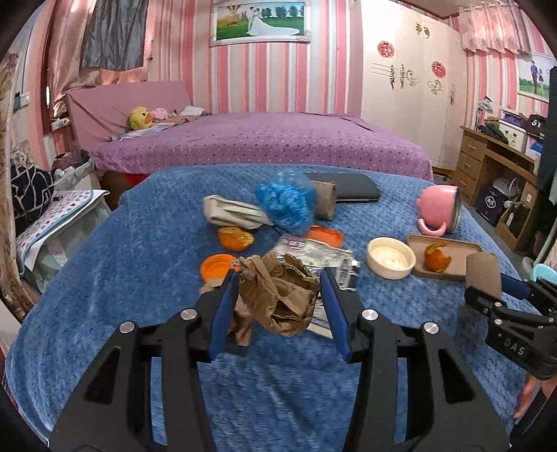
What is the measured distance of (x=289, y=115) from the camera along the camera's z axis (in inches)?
75.48

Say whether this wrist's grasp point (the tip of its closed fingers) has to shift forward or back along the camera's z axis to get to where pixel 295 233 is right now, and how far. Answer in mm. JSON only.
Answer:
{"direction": "forward", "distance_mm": 124}

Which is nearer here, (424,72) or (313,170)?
(313,170)

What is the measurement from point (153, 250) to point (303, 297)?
0.214 meters

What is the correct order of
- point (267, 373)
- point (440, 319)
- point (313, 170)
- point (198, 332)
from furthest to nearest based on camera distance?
point (313, 170) → point (440, 319) → point (267, 373) → point (198, 332)

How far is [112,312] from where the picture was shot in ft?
0.504

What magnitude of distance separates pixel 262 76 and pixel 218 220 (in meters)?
2.830

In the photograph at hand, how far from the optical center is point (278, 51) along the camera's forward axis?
2140 millimetres

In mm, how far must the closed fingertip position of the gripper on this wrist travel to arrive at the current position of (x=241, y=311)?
45

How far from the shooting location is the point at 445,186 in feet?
0.869

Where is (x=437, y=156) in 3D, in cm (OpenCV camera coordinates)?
(203.0, -82.9, 209.8)

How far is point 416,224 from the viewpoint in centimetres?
30.2

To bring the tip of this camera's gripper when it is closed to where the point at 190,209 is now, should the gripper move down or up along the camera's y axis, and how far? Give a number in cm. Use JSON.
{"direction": "up", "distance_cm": 5.3}

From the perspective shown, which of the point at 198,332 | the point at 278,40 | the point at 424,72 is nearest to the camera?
the point at 198,332

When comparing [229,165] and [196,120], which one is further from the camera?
[196,120]

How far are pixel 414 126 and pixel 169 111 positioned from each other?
9.363 ft

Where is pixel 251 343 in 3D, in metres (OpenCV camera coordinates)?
(-0.021, 0.099, 0.153)

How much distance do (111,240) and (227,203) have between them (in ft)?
0.618

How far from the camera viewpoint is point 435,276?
201 mm

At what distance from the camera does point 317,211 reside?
0.969 ft

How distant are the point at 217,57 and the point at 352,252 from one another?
309.6 centimetres

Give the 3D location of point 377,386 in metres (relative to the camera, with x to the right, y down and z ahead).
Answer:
(0.027, 0.044, 0.040)

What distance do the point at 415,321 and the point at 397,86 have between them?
254.2 cm

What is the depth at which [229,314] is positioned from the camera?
90 mm

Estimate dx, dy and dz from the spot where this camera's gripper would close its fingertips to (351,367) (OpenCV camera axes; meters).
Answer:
(0.056, 0.078, 0.000)

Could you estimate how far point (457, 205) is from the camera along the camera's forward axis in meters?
0.283

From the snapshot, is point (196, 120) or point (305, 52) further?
point (305, 52)
